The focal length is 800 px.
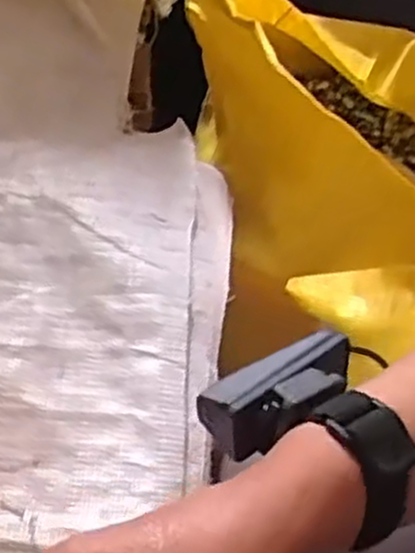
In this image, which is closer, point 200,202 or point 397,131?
point 200,202

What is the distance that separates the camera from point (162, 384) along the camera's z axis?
42.6cm

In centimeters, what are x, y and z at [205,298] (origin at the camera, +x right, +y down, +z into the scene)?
(-0.2, 1.4, 47.5)

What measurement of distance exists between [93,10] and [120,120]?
0.303ft

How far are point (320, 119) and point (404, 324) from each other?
9.08 inches

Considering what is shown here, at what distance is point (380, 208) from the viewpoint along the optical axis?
19.80 inches

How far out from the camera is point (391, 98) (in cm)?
69.4

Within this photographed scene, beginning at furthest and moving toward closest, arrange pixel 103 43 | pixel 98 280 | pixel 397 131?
pixel 397 131 > pixel 103 43 > pixel 98 280

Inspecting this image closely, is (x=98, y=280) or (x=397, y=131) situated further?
(x=397, y=131)

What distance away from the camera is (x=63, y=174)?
0.51 meters

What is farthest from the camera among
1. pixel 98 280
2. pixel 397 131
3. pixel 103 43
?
pixel 397 131

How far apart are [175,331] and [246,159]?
0.18 metres

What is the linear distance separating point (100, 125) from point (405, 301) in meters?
0.28

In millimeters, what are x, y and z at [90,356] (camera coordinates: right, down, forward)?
(-65, 45, 440)

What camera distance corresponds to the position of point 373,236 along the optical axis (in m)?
0.52

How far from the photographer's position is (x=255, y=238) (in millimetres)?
581

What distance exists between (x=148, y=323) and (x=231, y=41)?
0.763 feet

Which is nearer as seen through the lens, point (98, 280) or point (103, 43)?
point (98, 280)

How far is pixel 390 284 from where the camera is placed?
25.40 inches

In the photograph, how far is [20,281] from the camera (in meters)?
0.47

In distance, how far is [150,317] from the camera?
449mm

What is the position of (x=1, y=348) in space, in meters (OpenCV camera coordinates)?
(-0.115, 0.040, 0.438)

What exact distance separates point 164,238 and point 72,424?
131 millimetres
